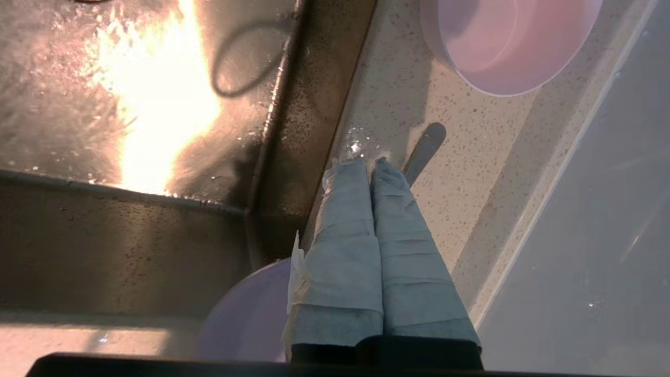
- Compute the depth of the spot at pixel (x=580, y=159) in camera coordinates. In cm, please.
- Roughly 29.3 cm.
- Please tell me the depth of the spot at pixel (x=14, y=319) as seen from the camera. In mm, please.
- Roughly 259 mm.
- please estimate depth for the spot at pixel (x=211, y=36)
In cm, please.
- Roughly 41.4 cm.
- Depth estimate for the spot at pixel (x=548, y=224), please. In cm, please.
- Roughly 30.7 cm.
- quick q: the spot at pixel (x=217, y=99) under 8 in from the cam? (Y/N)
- N.
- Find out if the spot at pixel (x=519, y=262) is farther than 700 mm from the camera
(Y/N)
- N.
